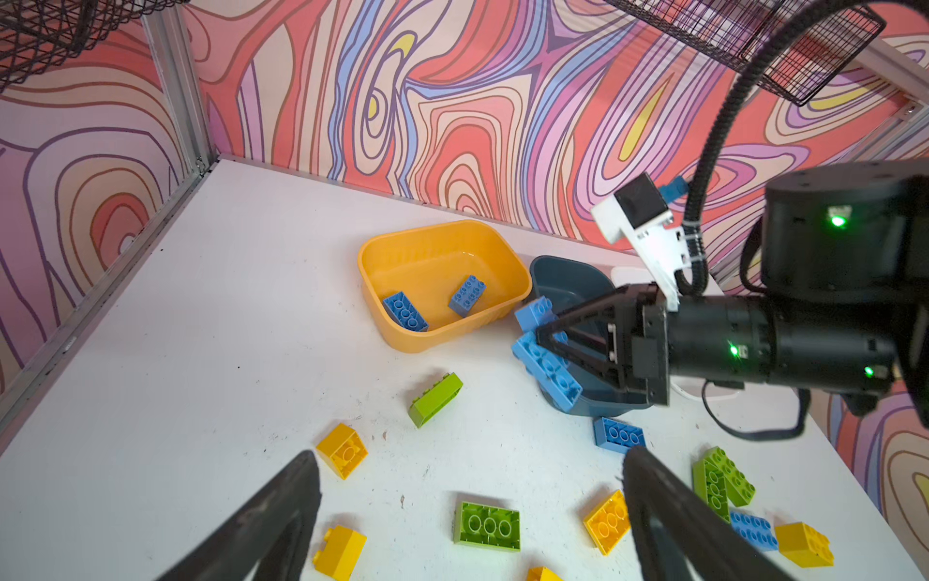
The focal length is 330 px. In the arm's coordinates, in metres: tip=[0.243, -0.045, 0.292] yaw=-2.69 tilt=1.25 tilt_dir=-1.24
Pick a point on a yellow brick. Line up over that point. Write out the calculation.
Yellow brick: pixel (334, 561)
Spot straight below the gripper: (360, 574)
Gap right in the picture ~ -0.025 m
Gap up in the picture ~ 0.006 m
Picture right, in the arm's axes = (cos(yaw), sin(yaw)) = (cos(-2.69), sin(-2.69)) = (-0.900, -0.436)
Picture up, in the arm's axes = (-sin(yaw), cos(yaw)) = (0.436, -0.900)
Move = gap right * picture right + gap up * picture up = -0.025 * (-0.900, -0.436) + 0.006 * (0.436, -0.900) = (0.025, 0.005) m
New position = tip + move = (0.243, -0.045) + (0.025, 0.005) = (0.268, -0.040) m
Length of the move = sqrt(0.025**2 + 0.005**2) = 0.025 m
Lined up to begin with (within 0.02 m)? 0.025 >= 0.02, so no
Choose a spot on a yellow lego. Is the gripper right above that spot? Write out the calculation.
Yellow lego: pixel (343, 451)
Spot straight below the gripper: (360, 574)
Gap right in the picture ~ -0.036 m
Gap up in the picture ~ 0.086 m
Picture right, in the arm's axes = (cos(yaw), sin(yaw)) = (cos(-2.69), sin(-2.69)) = (-0.900, -0.436)
Picture up, in the arm's axes = (-sin(yaw), cos(yaw)) = (0.436, -0.900)
Move = gap right * picture right + gap up * picture up = -0.036 * (-0.900, -0.436) + 0.086 * (0.436, -0.900) = (0.070, -0.062) m
New position = tip + move = (0.243, -0.045) + (0.070, -0.062) = (0.313, -0.107) m
Length of the move = sqrt(0.070**2 + (-0.062)**2) = 0.094 m
Lined up (within 0.02 m)? 0.094 >= 0.02, so no
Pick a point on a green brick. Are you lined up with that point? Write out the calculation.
Green brick: pixel (485, 525)
Spot straight below the gripper: (360, 574)
Gap right in the picture ~ 0.115 m
Gap up in the picture ~ 0.035 m
Picture right, in the arm's axes = (cos(yaw), sin(yaw)) = (cos(-2.69), sin(-2.69)) = (-0.900, -0.436)
Picture up, in the arm's axes = (-sin(yaw), cos(yaw)) = (0.436, -0.900)
Move = gap right * picture right + gap up * picture up = 0.115 * (-0.900, -0.436) + 0.035 * (0.436, -0.900) = (-0.088, -0.082) m
New position = tip + move = (0.243, -0.045) + (-0.088, -0.082) = (0.155, -0.127) m
Length of the move = sqrt((-0.088)**2 + (-0.082)**2) = 0.120 m
Lined up (within 0.02 m)? 0.120 >= 0.02, so no
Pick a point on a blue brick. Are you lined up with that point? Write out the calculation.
Blue brick: pixel (469, 293)
Spot straight below the gripper: (360, 574)
Gap right in the picture ~ 0.097 m
Gap up in the picture ~ 0.312 m
Picture right, in the arm's axes = (cos(yaw), sin(yaw)) = (cos(-2.69), sin(-2.69)) = (-0.900, -0.436)
Picture up, in the arm's axes = (-sin(yaw), cos(yaw)) = (0.436, -0.900)
Move = gap right * picture right + gap up * picture up = 0.097 * (-0.900, -0.436) + 0.312 * (0.436, -0.900) = (0.049, -0.323) m
New position = tip + move = (0.243, -0.045) + (0.049, -0.323) = (0.292, -0.368) m
Length of the move = sqrt(0.049**2 + (-0.323)**2) = 0.327 m
Lined up (within 0.02 m)? 0.327 >= 0.02, so no
